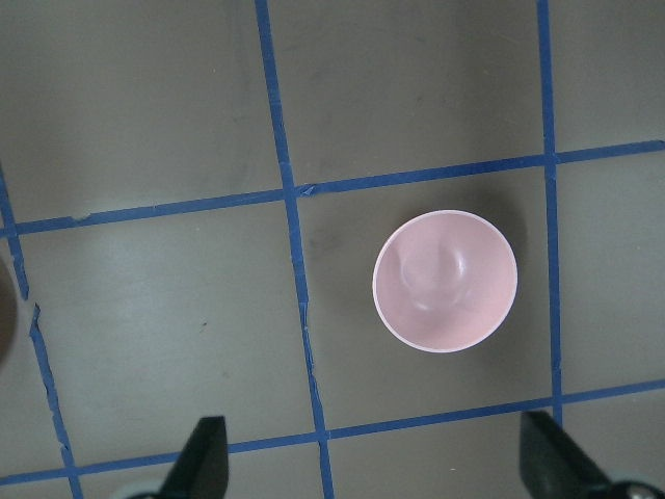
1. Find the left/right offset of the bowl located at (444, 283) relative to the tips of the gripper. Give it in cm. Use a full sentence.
The arm's lateral step to align the jaws with the bowl located at (444, 283) is 8.6 cm right.
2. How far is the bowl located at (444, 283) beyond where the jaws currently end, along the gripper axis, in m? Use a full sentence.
The bowl located at (444, 283) lies ahead of the gripper tips, along the gripper axis, by 0.287 m.
